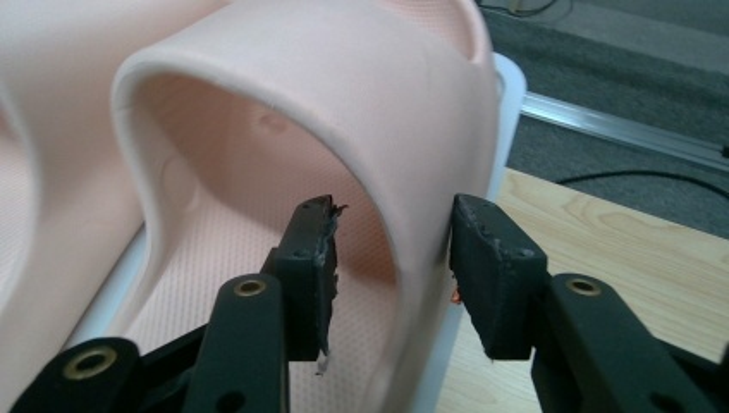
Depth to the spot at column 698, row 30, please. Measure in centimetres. 122.9 centimetres
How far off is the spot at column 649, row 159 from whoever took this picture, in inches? 41.7 inches
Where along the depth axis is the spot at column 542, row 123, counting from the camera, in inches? 44.4 inches
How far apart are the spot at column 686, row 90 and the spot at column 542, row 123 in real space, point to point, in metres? 0.467 metres
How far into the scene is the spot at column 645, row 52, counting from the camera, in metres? 1.212 metres
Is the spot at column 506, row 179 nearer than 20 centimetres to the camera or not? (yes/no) No
